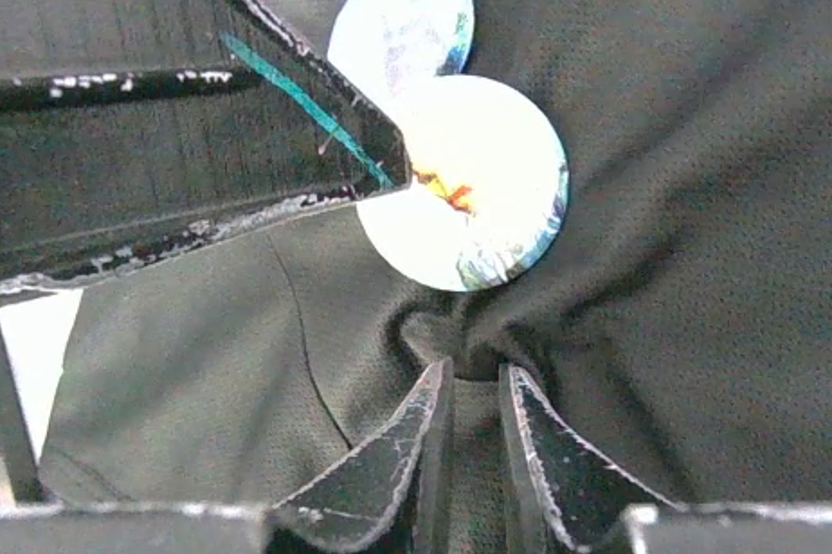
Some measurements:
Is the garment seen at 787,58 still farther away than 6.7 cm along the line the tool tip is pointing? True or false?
false
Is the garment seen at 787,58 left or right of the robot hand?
Should be right.
